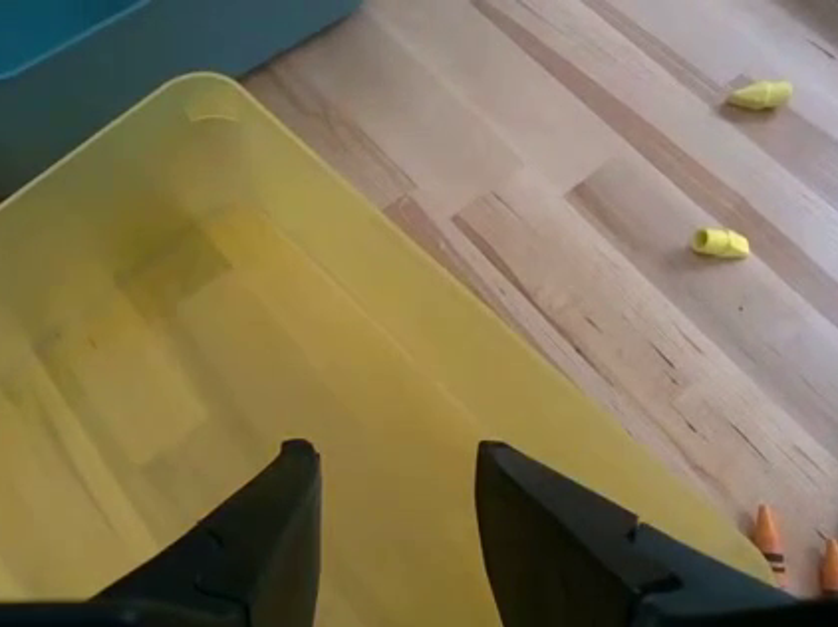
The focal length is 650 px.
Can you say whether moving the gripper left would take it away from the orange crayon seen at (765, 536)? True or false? True.
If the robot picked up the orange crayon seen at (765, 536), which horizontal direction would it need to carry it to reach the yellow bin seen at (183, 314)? Left.
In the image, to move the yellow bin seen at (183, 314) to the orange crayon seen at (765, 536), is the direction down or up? Down.
